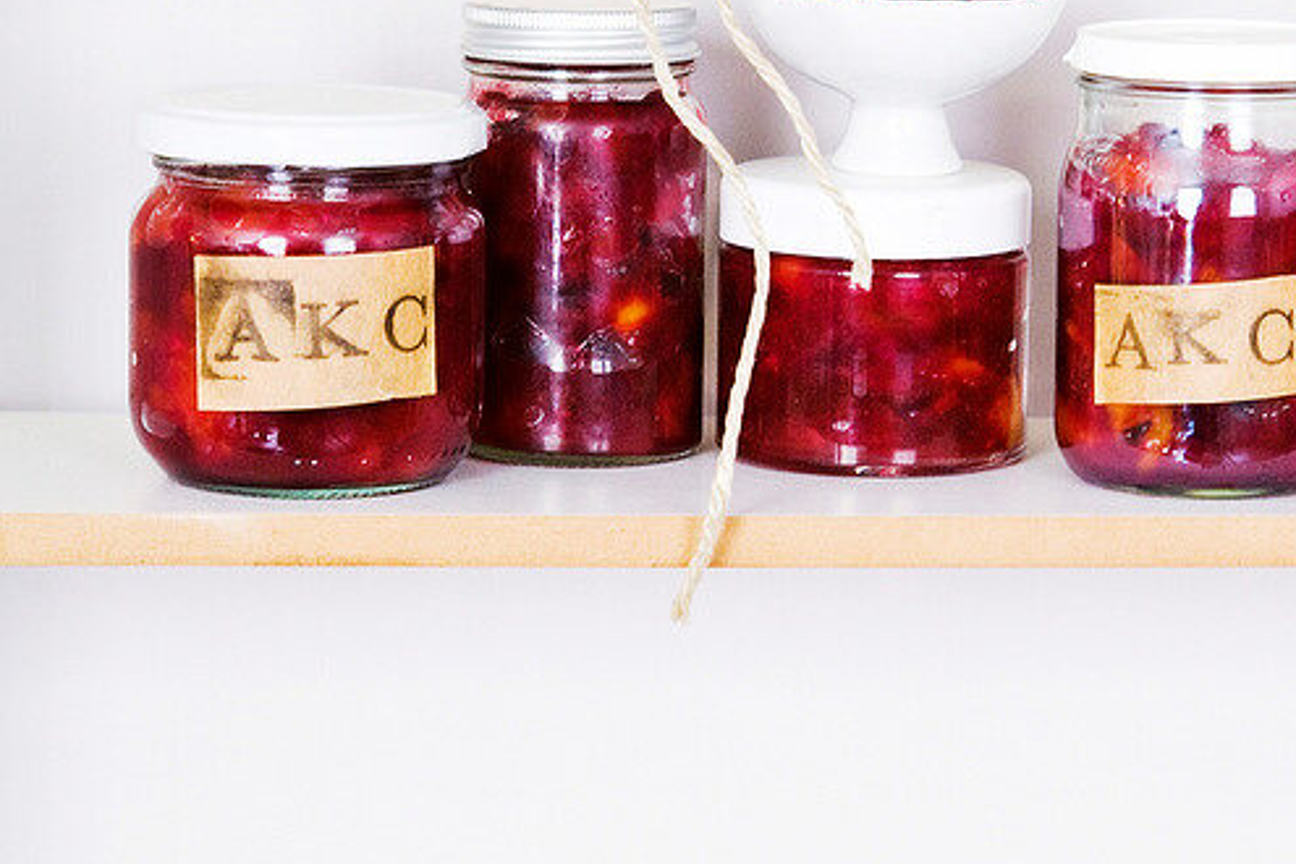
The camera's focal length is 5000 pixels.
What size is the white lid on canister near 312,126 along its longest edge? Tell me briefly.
Maybe 10 cm.
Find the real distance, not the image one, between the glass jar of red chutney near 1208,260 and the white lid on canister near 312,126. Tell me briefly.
Approximately 25 cm.
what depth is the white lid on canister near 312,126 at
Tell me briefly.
About 136 cm.
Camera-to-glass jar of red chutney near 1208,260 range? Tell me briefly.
139 cm, roughly.
